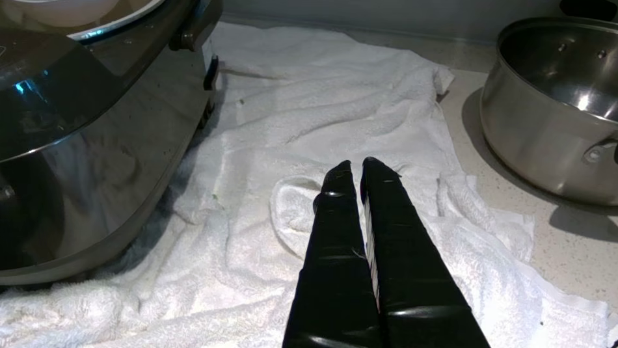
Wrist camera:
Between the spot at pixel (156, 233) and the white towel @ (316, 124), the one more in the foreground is the spot at pixel (156, 233).
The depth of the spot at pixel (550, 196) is 40.6 cm.
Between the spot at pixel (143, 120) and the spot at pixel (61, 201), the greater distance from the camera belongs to the spot at pixel (143, 120).
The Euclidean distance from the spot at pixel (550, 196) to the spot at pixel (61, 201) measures 41.7 cm.
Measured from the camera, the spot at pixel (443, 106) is 50.7 cm away.
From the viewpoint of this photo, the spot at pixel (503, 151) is 41.8 cm away.
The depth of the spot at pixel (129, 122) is 27.3 cm.
